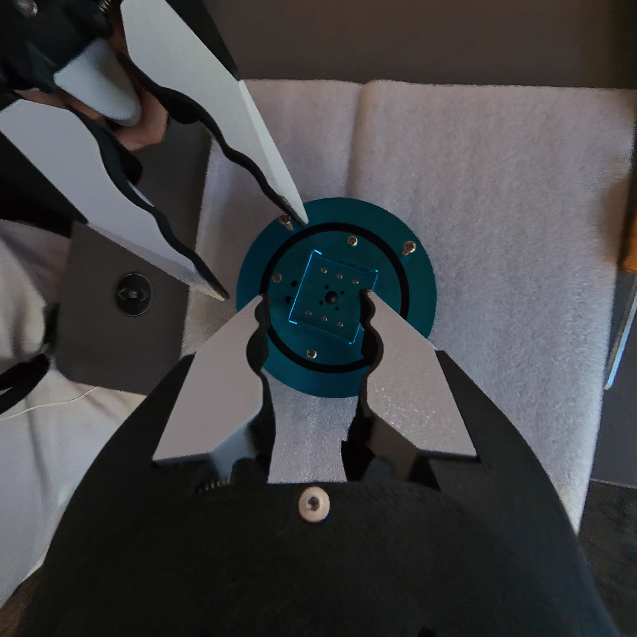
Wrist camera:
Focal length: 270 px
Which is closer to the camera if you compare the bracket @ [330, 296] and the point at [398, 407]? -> Looks like the point at [398, 407].
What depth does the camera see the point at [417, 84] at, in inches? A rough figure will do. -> Maybe 7 inches.
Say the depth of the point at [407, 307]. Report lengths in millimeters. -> About 156 millimeters.
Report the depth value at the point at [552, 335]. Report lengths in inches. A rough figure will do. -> About 7 inches.
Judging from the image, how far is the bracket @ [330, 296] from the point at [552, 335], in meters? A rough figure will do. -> Just about 0.14 meters.
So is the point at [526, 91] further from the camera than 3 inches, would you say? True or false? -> True.
